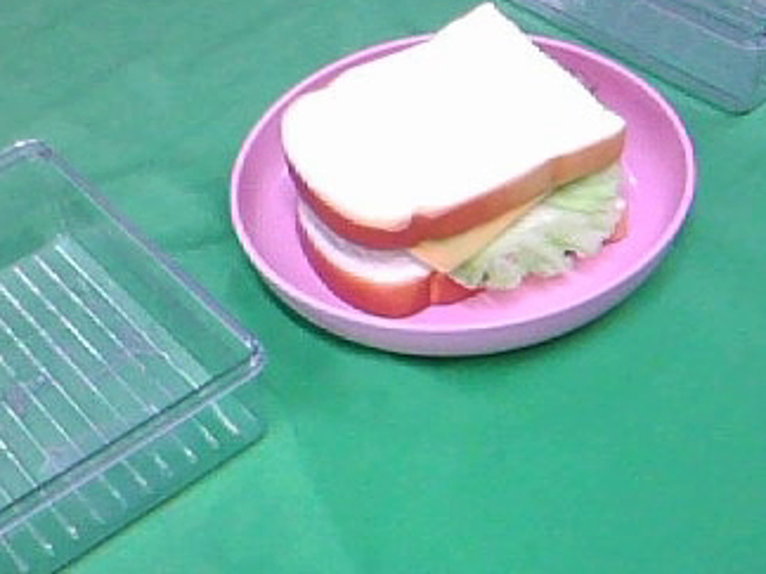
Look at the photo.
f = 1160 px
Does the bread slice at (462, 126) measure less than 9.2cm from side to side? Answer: nope
